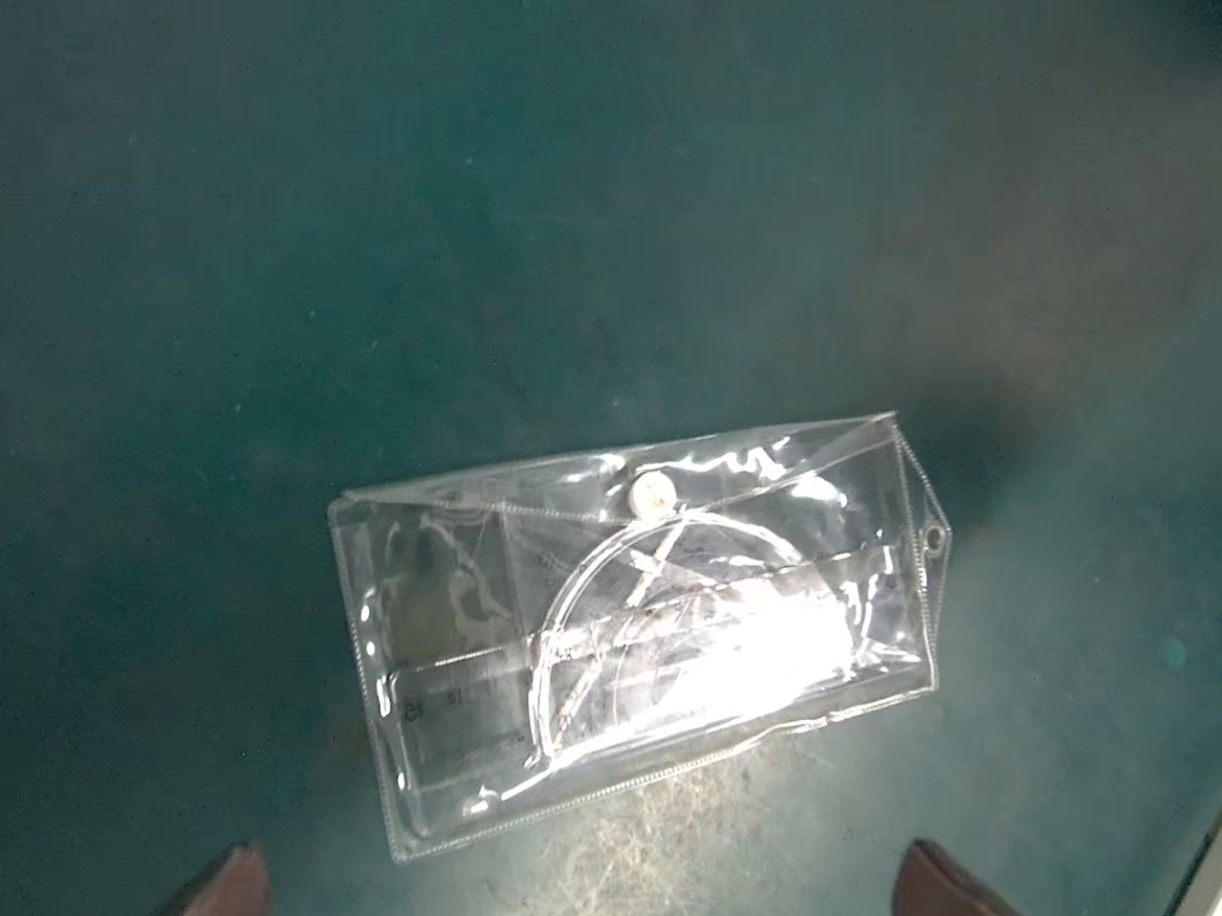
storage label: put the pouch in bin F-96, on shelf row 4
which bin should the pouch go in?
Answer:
bin F-96
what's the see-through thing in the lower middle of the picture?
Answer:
it's a clear plastic pouch with some clear drawing tools in it.
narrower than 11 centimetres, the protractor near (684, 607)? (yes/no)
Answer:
Yes
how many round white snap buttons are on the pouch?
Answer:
there's one white snap button.
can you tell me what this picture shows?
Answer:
a clear plastic pouch holding a protractor and other see-through pieces lies on a worn dark green surface, with a bright glare on it and two gripper tips at the bottom edge.
